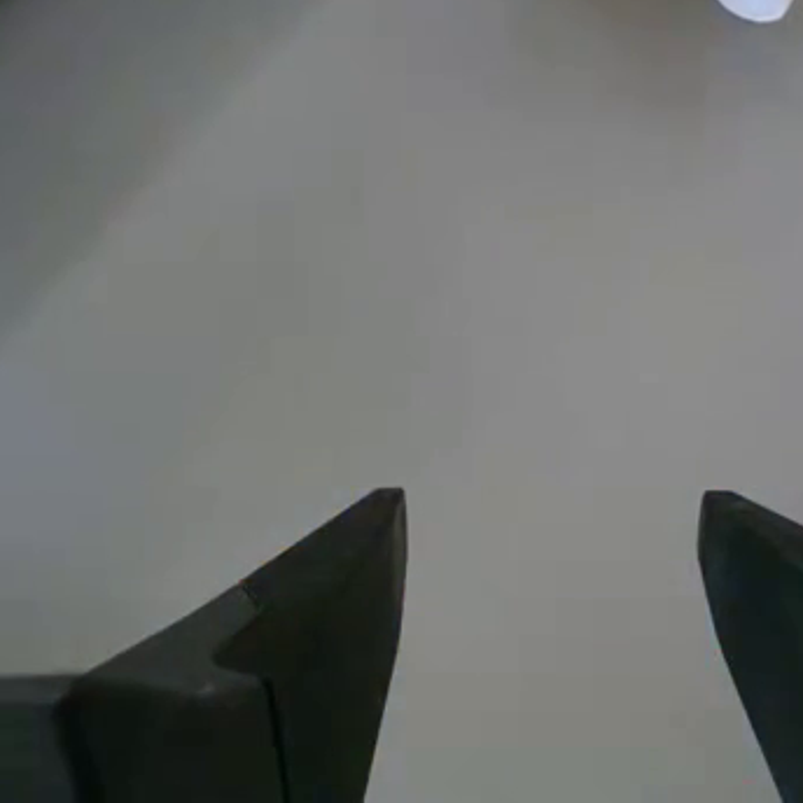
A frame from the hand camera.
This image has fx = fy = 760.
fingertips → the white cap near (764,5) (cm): 20.7
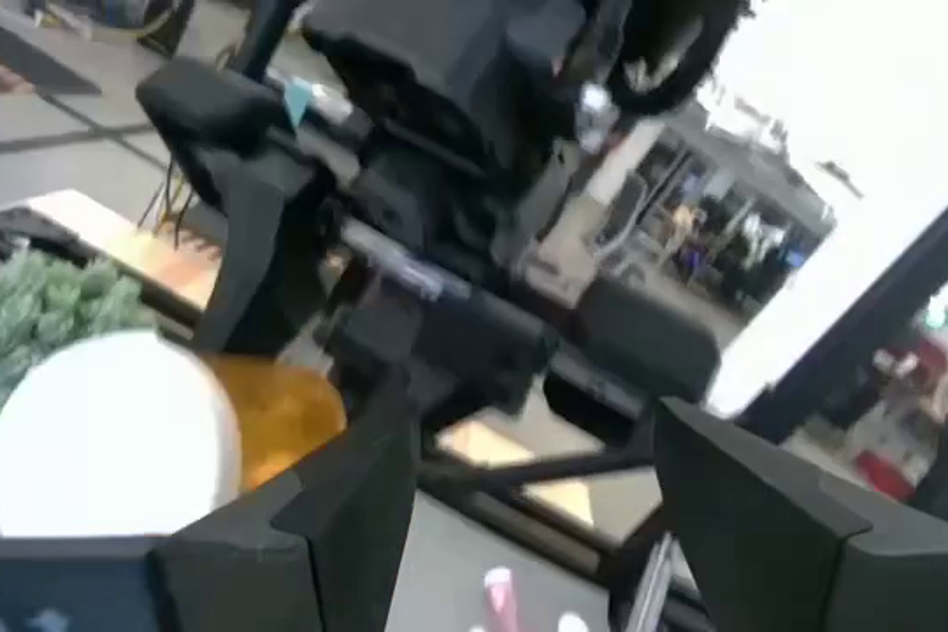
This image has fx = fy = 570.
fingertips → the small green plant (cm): 36.5
